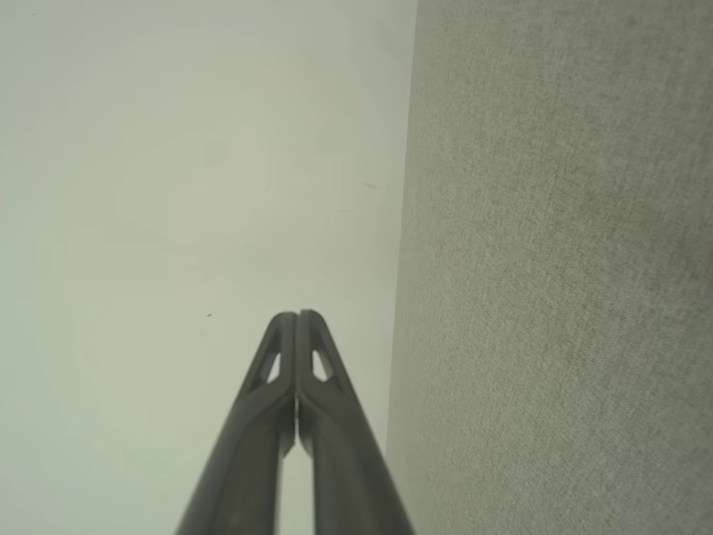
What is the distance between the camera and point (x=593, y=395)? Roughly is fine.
179 millimeters

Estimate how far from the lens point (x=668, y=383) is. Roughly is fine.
147 millimeters

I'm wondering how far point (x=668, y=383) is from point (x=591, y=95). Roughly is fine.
109 millimeters

